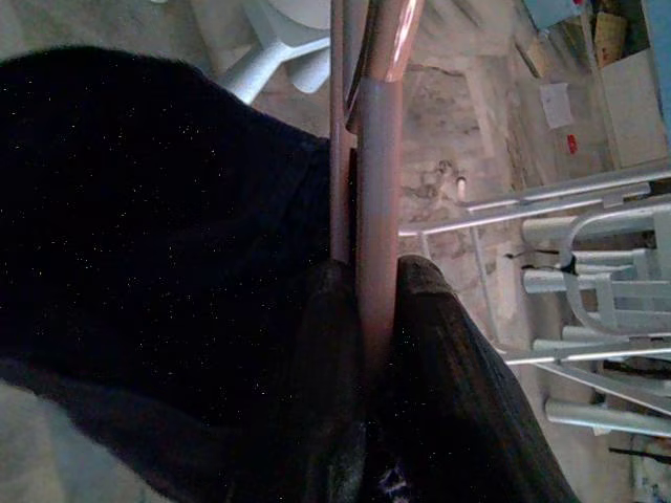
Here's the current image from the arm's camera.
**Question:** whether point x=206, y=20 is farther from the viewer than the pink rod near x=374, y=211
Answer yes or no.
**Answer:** yes

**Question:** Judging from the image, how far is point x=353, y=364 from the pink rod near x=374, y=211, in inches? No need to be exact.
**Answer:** approx. 1 inch

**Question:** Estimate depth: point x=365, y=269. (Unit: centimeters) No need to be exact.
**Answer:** approx. 7 centimeters

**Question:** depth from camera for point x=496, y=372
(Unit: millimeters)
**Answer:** approx. 60 millimeters

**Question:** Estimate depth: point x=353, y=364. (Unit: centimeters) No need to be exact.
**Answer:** approx. 6 centimeters

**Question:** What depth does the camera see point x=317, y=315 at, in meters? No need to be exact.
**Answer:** approx. 0.07 meters

